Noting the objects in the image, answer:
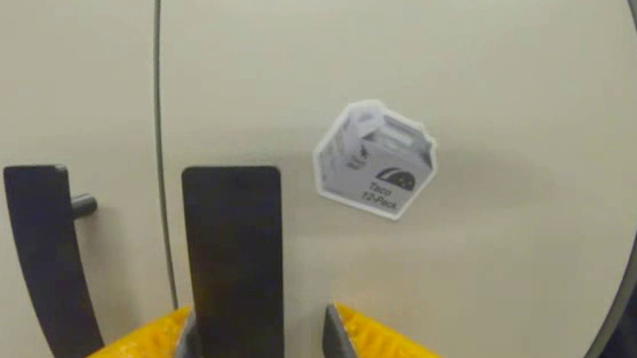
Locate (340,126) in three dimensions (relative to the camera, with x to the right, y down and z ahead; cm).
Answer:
(0.9, -2.4, 14.7)

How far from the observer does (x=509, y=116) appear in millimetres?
151

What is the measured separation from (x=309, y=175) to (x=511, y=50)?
0.382 ft

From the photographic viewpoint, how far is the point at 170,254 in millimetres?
155

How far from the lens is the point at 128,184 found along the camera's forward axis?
0.487 feet

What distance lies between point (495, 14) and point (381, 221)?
122mm

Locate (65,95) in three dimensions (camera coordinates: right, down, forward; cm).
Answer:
(-11.7, -4.5, 13.8)

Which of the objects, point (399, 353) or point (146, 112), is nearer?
point (399, 353)

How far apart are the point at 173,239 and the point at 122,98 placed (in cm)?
7.6

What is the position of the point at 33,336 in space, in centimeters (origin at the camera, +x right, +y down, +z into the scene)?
(-17.0, 11.6, 15.6)

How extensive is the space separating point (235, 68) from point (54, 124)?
0.093 m

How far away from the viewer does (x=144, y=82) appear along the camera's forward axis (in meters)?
0.142

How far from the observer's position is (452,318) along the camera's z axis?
17.0cm

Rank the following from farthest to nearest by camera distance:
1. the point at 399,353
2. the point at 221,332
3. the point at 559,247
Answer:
1. the point at 559,247
2. the point at 221,332
3. the point at 399,353

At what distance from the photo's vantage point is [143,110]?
144 mm

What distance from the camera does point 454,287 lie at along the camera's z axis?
0.544 ft

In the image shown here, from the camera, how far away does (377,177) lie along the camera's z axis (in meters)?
0.152

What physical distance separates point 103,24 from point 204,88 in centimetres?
6.5

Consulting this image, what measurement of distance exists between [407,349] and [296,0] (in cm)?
15.7

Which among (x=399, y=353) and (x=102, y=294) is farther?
(x=102, y=294)

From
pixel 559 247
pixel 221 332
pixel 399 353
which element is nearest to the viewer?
pixel 399 353

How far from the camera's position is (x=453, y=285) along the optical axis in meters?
0.166
